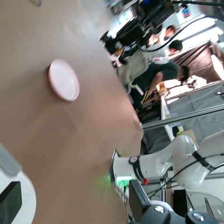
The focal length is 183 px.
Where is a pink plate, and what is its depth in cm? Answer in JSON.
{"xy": [63, 80], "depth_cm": 79.9}
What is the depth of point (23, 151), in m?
0.540
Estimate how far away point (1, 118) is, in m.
0.511
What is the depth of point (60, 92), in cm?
75.3
